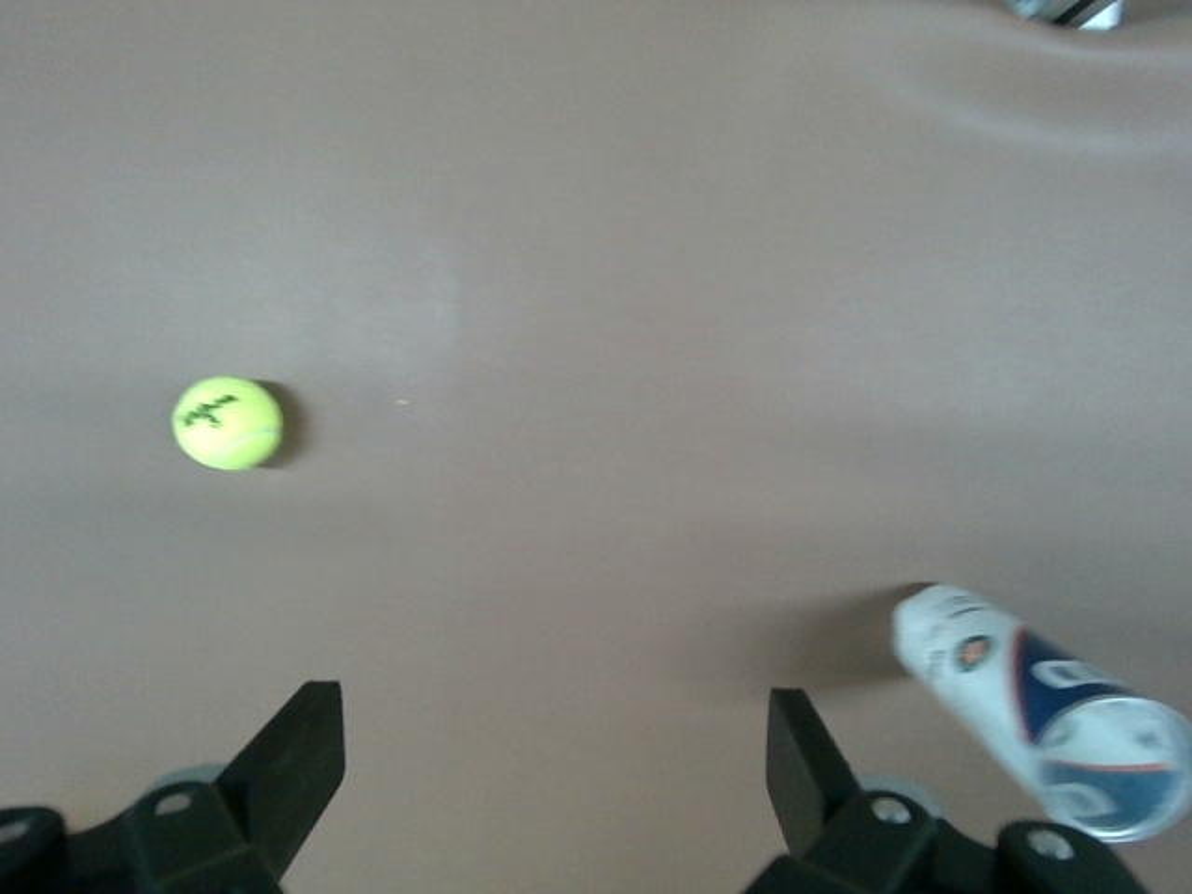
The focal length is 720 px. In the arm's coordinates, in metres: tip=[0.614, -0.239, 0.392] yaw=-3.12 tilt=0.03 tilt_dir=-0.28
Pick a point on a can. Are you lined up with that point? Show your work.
Can: at (1103, 753)
Spot straight below the gripper: (605, 495)
Error right in the image ~ 0.252 m
Error up in the image ~ -0.106 m
Image right, in the arm's axes = (cos(yaw), sin(yaw)) = (cos(-3.12), sin(-3.12)) = (-1.000, -0.022)
Image up, in the arm's axes = (-sin(yaw), cos(yaw)) = (0.022, -1.000)
Move = error right * image right + error up * image up = 0.252 * (-1.000, -0.022) + (-0.106) * (0.022, -1.000) = (-0.254, 0.100) m
New position = tip + move = (0.614, -0.239) + (-0.254, 0.100) = (0.360, -0.139) m
Distance to move = sqrt((-0.254)**2 + 0.100**2) = 0.273 m
Lined up (within 0.02 m)? 0.273 >= 0.02, so no
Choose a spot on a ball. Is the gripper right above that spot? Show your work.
Ball: at (226, 418)
Spot straight below the gripper: (605, 495)
Error right in the image ~ -0.264 m
Error up in the image ~ 0.067 m
Image right, in the arm's axes = (cos(yaw), sin(yaw)) = (cos(-3.12), sin(-3.12)) = (-1.000, -0.022)
Image up, in the arm's axes = (-sin(yaw), cos(yaw)) = (0.022, -1.000)
Move = error right * image right + error up * image up = -0.264 * (-1.000, -0.022) + 0.067 * (0.022, -1.000) = (0.265, -0.061) m
New position = tip + move = (0.614, -0.239) + (0.265, -0.061) = (0.879, -0.300) m
Distance to move = sqrt(0.265**2 + (-0.061)**2) = 0.272 m
Lined up (within 0.02 m)? 0.272 >= 0.02, so no
